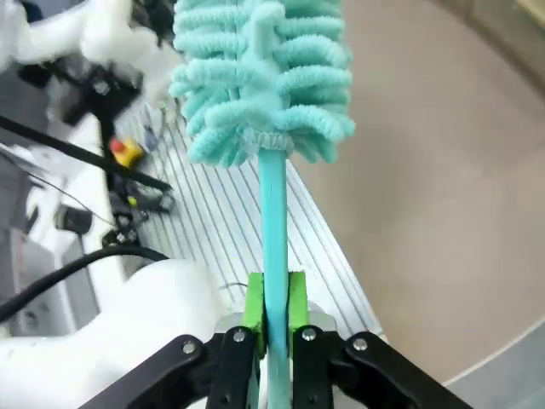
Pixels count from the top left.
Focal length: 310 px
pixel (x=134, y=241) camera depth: 830 millimeters.
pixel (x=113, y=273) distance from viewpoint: 730 millimeters.
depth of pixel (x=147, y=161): 898 millimeters.
